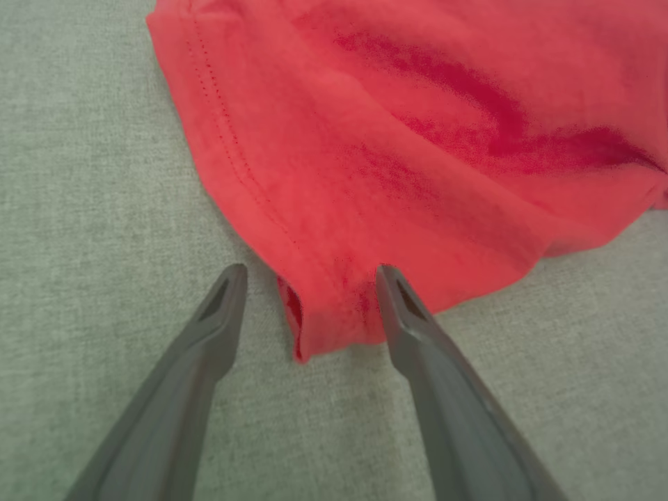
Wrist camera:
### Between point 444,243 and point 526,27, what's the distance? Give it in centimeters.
9.4 cm

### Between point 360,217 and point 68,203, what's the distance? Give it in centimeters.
9.8 cm

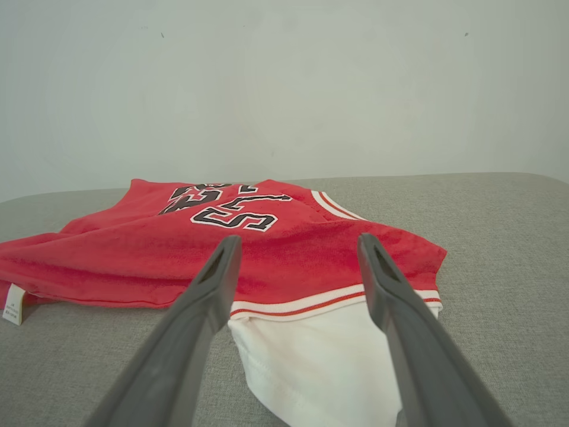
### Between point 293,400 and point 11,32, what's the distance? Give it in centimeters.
88.7 cm

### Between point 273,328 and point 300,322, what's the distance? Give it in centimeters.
2.1 cm

